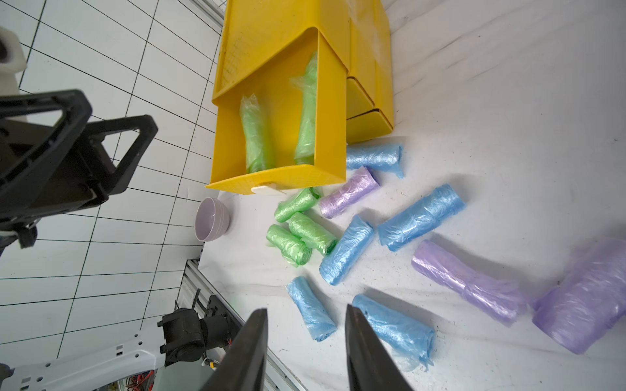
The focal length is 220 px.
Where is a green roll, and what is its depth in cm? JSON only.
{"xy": [296, 253], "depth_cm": 41.2}
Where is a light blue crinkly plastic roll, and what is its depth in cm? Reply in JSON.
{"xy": [320, 325], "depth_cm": 34.4}
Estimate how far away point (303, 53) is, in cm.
24.0
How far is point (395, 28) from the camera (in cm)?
40.1
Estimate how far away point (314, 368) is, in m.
0.374
